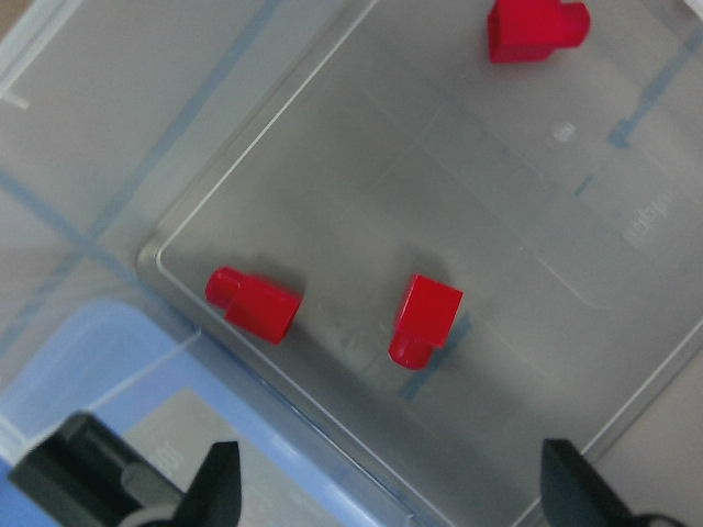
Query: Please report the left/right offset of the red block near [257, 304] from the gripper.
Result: Left 0.07 m.
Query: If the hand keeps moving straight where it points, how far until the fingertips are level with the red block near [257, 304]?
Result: Approximately 0.15 m.
